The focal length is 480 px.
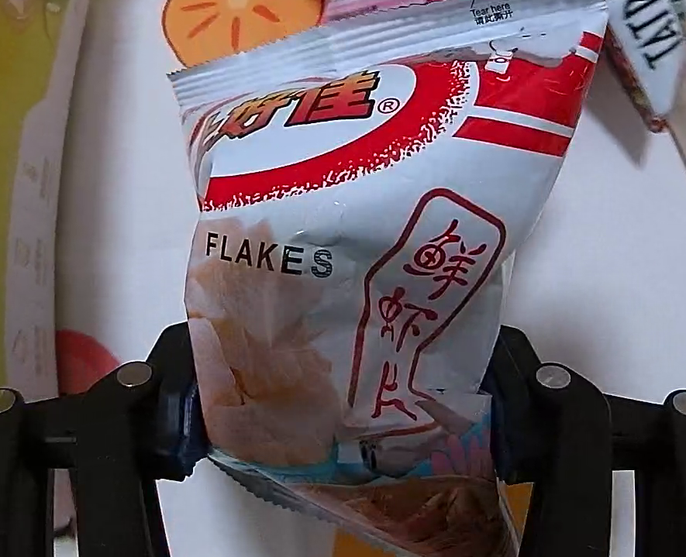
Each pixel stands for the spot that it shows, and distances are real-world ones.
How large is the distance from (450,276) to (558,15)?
61mm

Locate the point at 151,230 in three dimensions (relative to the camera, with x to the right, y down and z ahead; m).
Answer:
(-0.074, -0.016, 0.174)

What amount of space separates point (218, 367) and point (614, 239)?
14.7 centimetres

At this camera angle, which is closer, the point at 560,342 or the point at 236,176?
the point at 236,176

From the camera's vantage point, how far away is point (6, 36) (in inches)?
4.80

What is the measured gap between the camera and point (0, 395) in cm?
7.3

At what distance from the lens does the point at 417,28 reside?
0.082m

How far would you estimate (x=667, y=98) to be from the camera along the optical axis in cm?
12.6

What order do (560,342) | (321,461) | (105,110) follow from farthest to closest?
1. (105,110)
2. (560,342)
3. (321,461)

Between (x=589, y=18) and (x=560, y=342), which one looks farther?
(x=560, y=342)

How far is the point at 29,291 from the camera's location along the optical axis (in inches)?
5.70

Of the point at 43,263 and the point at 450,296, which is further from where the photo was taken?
the point at 43,263

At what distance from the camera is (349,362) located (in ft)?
0.265

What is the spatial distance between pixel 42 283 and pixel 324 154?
13.6 centimetres

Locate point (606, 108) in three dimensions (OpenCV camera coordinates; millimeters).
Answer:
(111, -65, 168)

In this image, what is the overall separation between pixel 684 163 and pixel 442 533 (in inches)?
6.85

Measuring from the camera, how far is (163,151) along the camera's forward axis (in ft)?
0.593

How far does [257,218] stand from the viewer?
0.079 metres

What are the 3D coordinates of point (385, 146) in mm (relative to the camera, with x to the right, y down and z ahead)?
(7, -21, 75)

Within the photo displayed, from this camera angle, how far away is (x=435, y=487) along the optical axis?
8.1 cm

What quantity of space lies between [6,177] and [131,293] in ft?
0.209

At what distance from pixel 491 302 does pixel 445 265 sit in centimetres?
1.3

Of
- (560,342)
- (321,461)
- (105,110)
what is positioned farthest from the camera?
(105,110)
